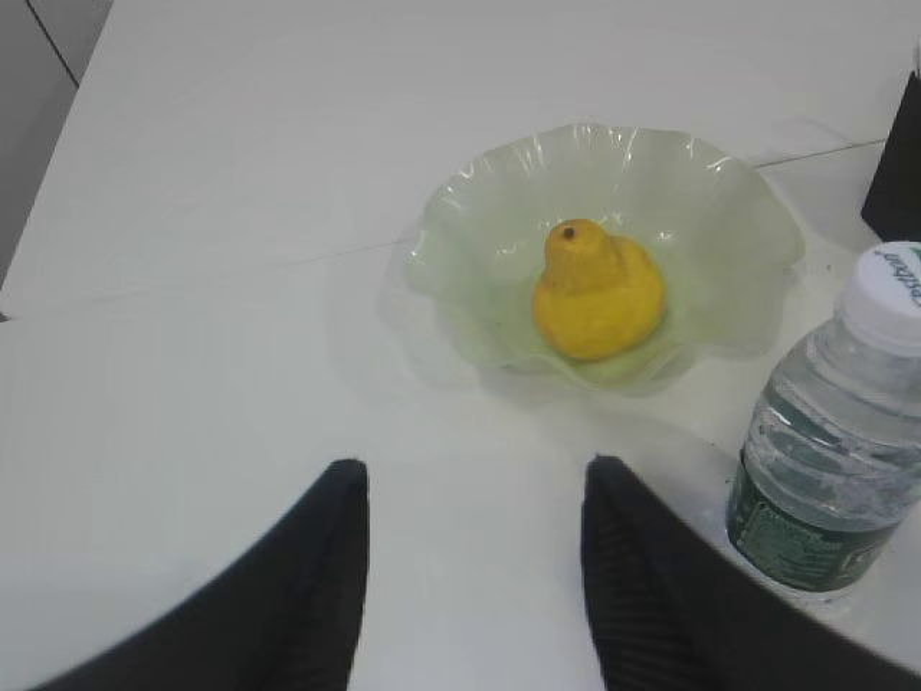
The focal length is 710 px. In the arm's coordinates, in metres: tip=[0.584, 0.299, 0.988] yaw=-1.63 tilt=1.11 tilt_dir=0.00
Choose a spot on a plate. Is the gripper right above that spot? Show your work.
Plate: pixel (477, 216)
Where the gripper would land: below the image
Gap right in the image ~ -0.014 m
Gap up in the image ~ 0.307 m
Image right, in the arm's axes = (cos(yaw), sin(yaw)) = (cos(-1.63), sin(-1.63)) = (-0.059, -0.998)
Image up, in the arm's axes = (-sin(yaw), cos(yaw)) = (0.998, -0.059)
Move = gap right * image right + gap up * image up = -0.014 * (-0.059, -0.998) + 0.307 * (0.998, -0.059) = (0.307, -0.004) m
New position = tip + move = (0.584, 0.299) + (0.307, -0.004) = (0.891, 0.295) m
Distance to move = sqrt(0.307**2 + (-0.004)**2) = 0.307 m
Lined up (within 0.02 m)? 0.307 >= 0.02, so no
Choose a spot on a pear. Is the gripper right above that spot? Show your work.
Pear: pixel (599, 292)
Where the gripper would land: below the image
Gap right in the image ~ 0.052 m
Gap up in the image ~ 0.206 m
Image right, in the arm's axes = (cos(yaw), sin(yaw)) = (cos(-1.63), sin(-1.63)) = (-0.059, -0.998)
Image up, in the arm's axes = (-sin(yaw), cos(yaw)) = (0.998, -0.059)
Move = gap right * image right + gap up * image up = 0.052 * (-0.059, -0.998) + 0.206 * (0.998, -0.059) = (0.203, -0.064) m
New position = tip + move = (0.584, 0.299) + (0.203, -0.064) = (0.787, 0.235) m
Distance to move = sqrt(0.203**2 + (-0.064)**2) = 0.213 m
Lined up (within 0.02 m)? 0.213 >= 0.02, so no
